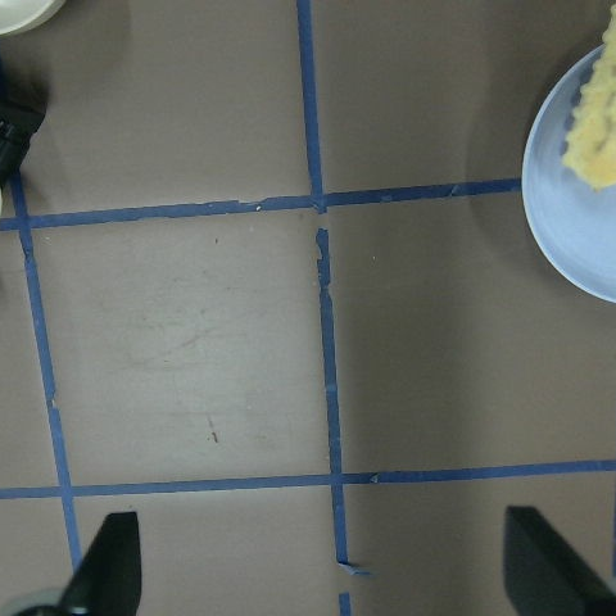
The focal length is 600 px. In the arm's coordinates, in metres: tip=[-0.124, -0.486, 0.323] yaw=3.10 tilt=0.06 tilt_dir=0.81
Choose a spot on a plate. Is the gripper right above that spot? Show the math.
Plate: at (610, 238)
Spot straight below the gripper: (305, 315)
Gap right in the image ≈ 0.236 m
Gap up in the image ≈ 0.059 m
Image right, in the arm's axes = (cos(yaw), sin(yaw)) = (cos(3.10), sin(3.10)) = (-0.999, 0.042)
Image up, in the arm's axes = (-sin(yaw), cos(yaw)) = (-0.042, -0.999)
Move = gap right * image right + gap up * image up = 0.236 * (-0.999, 0.042) + 0.059 * (-0.042, -0.999) = (-0.238, -0.049) m
Goal = tip + move = (-0.124, -0.486) + (-0.238, -0.049) = (-0.362, -0.535) m
Length of the move = sqrt((-0.238)^2 + (-0.049)^2) = 0.243 m
Lined up (within 0.02 m)? 0.243 >= 0.02, so no
